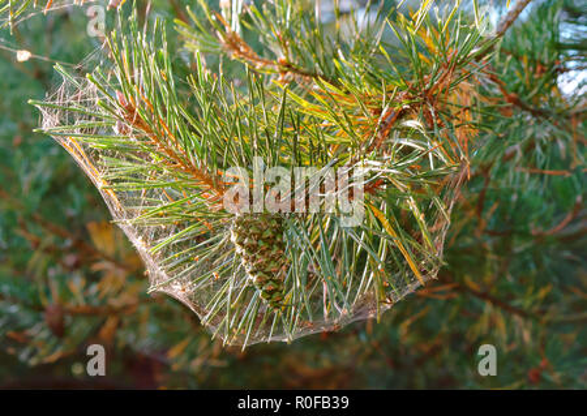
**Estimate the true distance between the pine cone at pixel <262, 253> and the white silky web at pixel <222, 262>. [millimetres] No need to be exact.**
78

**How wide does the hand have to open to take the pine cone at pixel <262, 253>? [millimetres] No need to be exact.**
21

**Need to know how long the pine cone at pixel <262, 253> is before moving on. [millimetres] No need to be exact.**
45

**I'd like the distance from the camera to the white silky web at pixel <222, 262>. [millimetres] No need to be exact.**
418

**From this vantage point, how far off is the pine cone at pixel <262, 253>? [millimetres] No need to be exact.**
345

